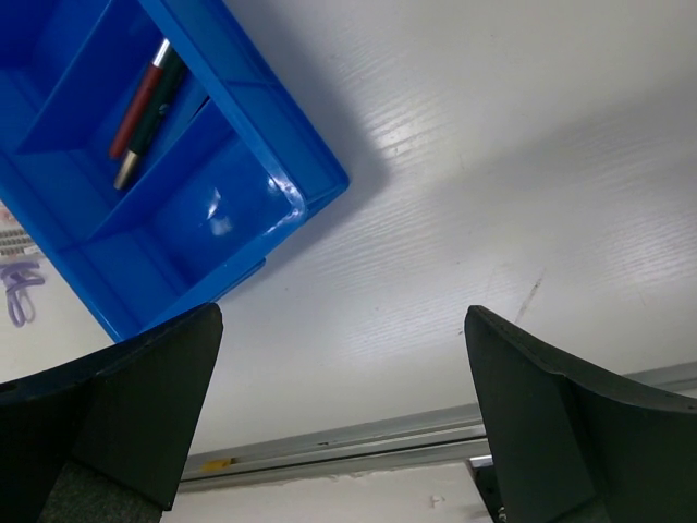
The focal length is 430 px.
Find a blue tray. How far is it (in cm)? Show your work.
Location: (237, 171)
Opposite edges: (17, 217), (253, 47)
Size in the image = √((253 - 17)² + (217 - 47)²) = 291 px
True size ≈ 20.6 cm
Depth = focal length × true size / size in the image = 430 × 20.6 / 291 = 30.4 cm
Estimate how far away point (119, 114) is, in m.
0.339
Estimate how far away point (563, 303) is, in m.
0.280
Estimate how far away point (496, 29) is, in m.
0.243
